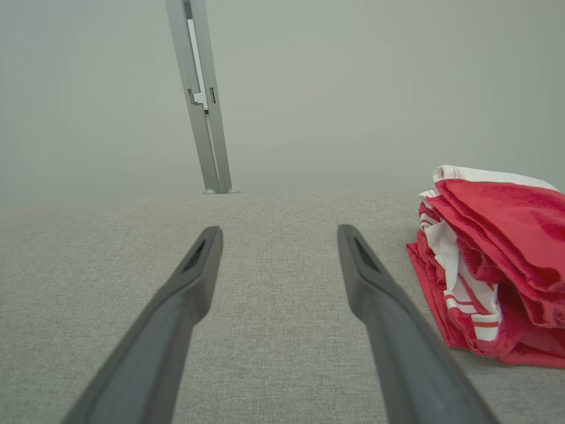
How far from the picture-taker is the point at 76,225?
414 mm

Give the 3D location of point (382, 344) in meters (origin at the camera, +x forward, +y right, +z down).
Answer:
(0.070, 0.024, 0.031)

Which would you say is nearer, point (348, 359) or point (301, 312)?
point (348, 359)

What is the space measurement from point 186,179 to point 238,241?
0.504 metres

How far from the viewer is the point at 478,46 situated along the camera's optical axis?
61.7cm

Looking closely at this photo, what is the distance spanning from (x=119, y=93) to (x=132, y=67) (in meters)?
0.074

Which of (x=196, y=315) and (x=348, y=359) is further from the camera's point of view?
(x=348, y=359)

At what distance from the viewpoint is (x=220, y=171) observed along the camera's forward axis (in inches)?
30.81

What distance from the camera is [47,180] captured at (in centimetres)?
81.2

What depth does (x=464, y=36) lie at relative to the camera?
0.608 metres

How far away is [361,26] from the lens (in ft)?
1.987

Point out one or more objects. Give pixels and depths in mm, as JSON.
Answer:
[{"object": "folded red garment", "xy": [528, 264], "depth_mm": 199}, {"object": "pale wall", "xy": [39, 100], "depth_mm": 697}]

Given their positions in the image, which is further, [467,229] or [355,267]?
[467,229]

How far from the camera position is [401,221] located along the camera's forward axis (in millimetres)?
386

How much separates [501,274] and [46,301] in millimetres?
417

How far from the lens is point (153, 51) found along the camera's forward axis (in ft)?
2.087

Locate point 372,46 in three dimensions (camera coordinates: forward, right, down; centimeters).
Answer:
(62.4, 19.1, -35.1)

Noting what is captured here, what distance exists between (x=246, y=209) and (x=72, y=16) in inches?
24.34
